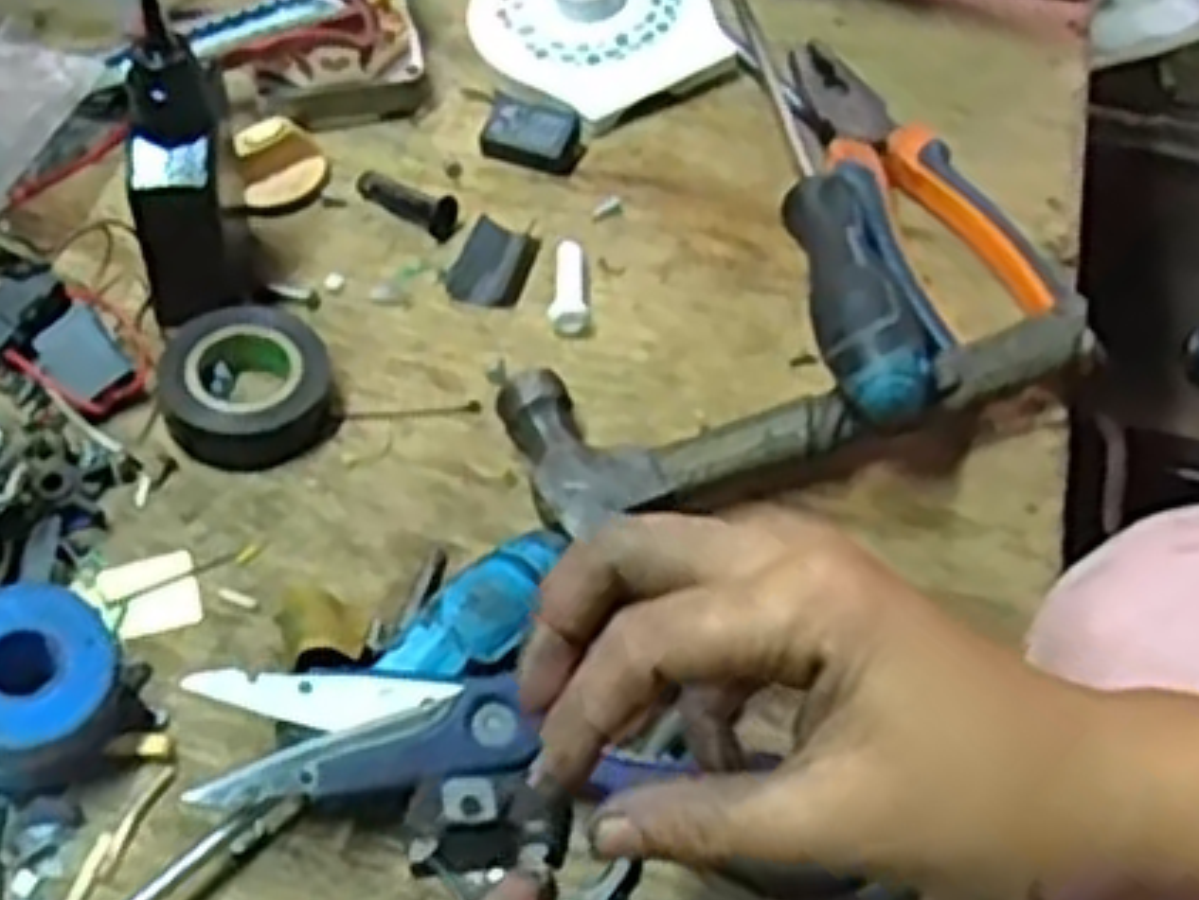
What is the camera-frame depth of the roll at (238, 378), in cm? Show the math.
Edge pixels: (155, 390), (340, 390)
Physical span across the view: about 6.9 cm
Span in pixels = 340 - 155 = 185 px
Focal length: about 1600 px
Depth = focal length * physical span / span in pixels = 1600 * 6.9 / 185 = 59.7 cm
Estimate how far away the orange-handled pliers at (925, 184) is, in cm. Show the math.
Edge pixels: (788, 67), (1079, 308)
Physical span across the view: about 15.3 cm
Span in pixels = sqrt((1079 - 788)^2 + (308 - 67)^2) = 378 px
Depth = focal length * physical span / span in pixels = 1600 * 15.3 / 378 = 64.8 cm
